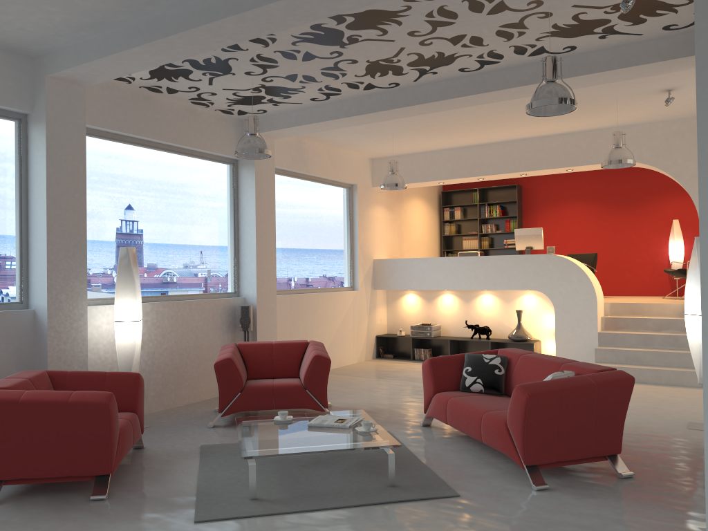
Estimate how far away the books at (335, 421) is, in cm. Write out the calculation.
Edges: (311, 420), (358, 423)
Actual size ≈ 37.4 cm
Size in the image = √((358 - 311)² + (423 - 420)²) = 47 px
Focal length ≈ 610 px
Depth = focal length · actual size / size in the image = 610 · 37.4 / 47 = 485.4 cm
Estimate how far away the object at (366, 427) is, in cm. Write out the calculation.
Edges: (355, 428), (377, 426)
Actual size ≈ 17.0 cm
Size in the image = √((377 - 355)² + (428 - 426)²) = 22 px
Depth = focal length · actual size / size in the image = 610 · 17.0 / 22 = 471.4 cm
